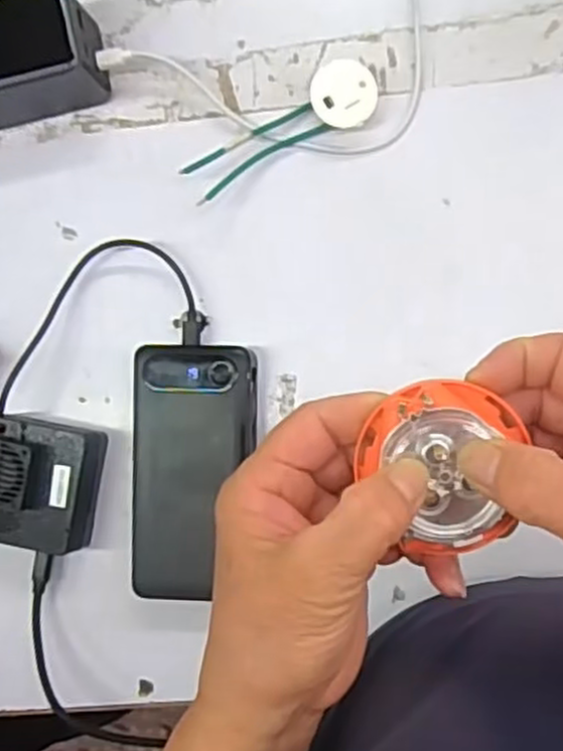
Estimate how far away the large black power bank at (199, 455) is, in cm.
46.7
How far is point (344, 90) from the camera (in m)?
0.44
